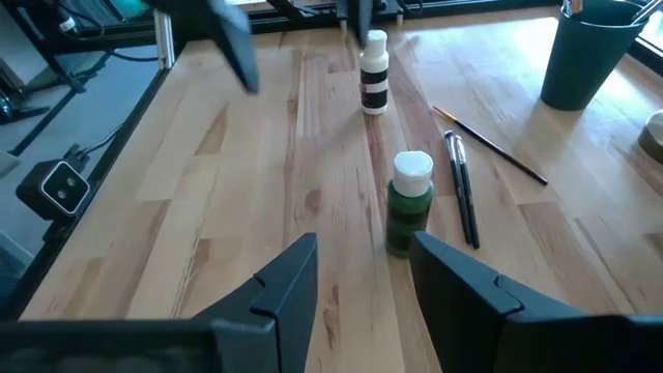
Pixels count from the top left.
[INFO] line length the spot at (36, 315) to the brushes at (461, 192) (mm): 395
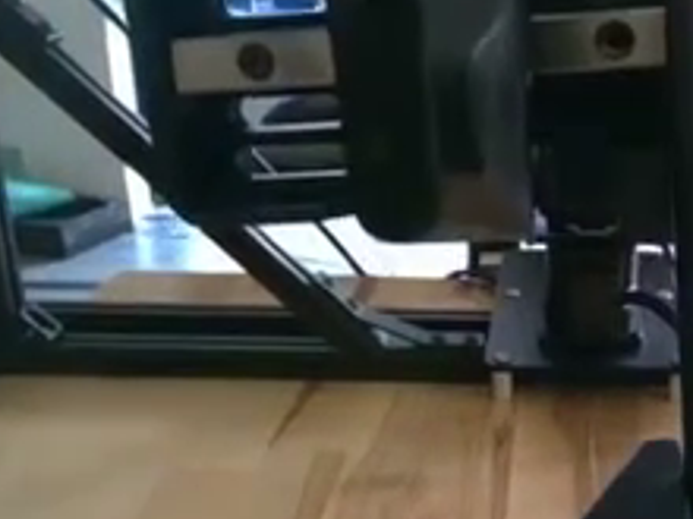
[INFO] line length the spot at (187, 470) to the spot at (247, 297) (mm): 201
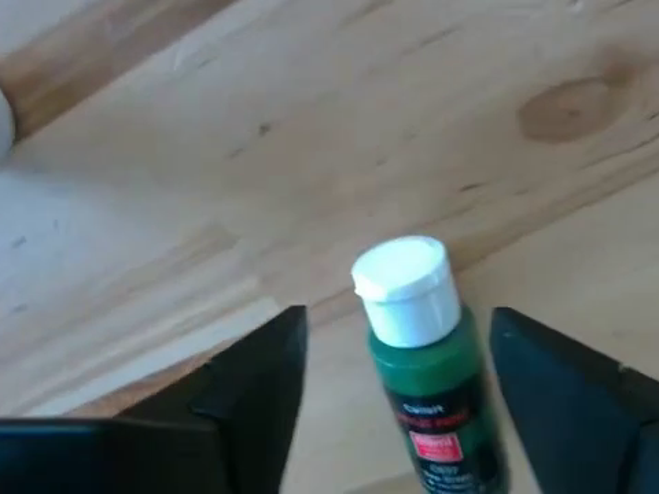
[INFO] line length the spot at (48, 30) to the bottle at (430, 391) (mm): 142
